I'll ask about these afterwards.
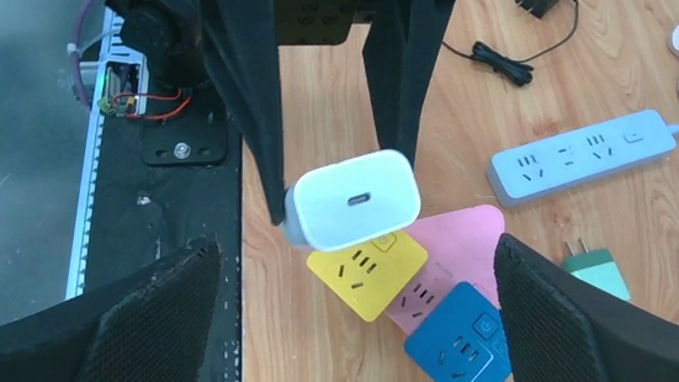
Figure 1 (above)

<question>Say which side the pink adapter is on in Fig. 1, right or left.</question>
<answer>right</answer>
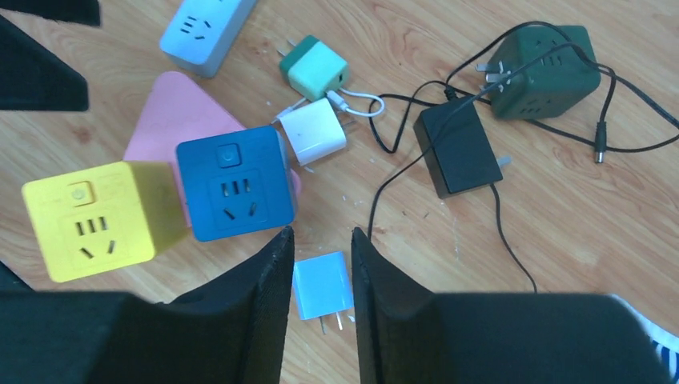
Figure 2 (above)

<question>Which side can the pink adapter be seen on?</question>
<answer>left</answer>
